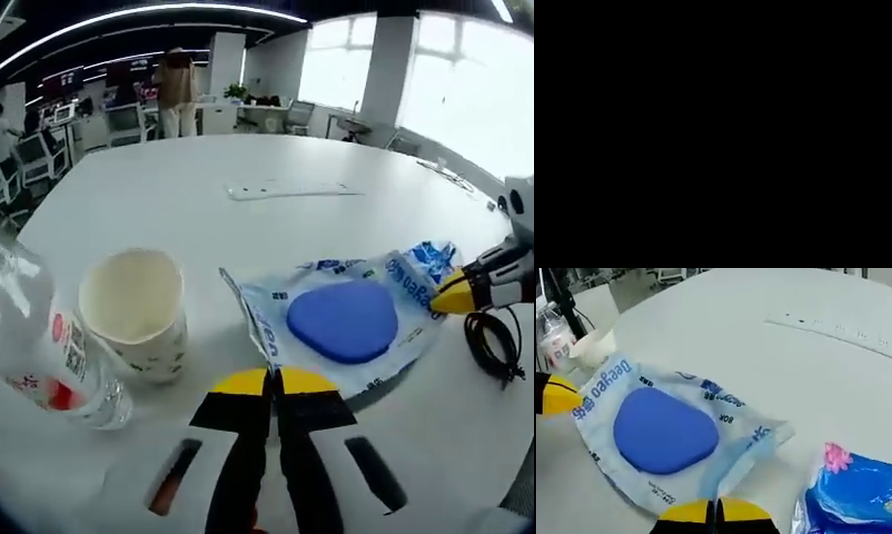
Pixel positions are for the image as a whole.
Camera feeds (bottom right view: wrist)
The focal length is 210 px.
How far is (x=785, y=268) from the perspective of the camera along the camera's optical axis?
65.6 centimetres

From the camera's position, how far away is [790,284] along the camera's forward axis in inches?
19.43

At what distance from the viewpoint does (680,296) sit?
545 millimetres

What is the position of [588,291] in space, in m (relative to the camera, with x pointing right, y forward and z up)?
(-1.138, 1.453, 1.012)

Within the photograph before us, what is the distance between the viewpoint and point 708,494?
0.417 ft

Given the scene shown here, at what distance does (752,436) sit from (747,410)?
0.024 meters

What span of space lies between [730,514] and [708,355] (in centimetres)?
23.8

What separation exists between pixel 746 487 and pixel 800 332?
259 millimetres

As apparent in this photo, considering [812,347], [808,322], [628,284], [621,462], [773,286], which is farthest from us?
[628,284]

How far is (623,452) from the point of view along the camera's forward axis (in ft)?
0.552

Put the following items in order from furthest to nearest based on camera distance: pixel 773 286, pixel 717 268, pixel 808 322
pixel 717 268 → pixel 773 286 → pixel 808 322

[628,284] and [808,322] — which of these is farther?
[628,284]

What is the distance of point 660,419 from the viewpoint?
0.182 metres

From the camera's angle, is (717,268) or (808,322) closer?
(808,322)

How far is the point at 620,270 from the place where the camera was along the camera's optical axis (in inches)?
168.47

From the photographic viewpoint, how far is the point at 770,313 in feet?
1.194

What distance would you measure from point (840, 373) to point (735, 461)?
0.617 ft

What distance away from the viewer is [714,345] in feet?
1.011

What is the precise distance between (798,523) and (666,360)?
0.273 m

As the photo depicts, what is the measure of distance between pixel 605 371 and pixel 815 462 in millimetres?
230

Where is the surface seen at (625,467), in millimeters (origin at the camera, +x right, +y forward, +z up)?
(-77, 163, -58)

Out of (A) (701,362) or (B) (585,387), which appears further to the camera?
(A) (701,362)

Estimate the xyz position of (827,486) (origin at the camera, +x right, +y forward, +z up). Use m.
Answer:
(0.090, 0.138, -0.068)
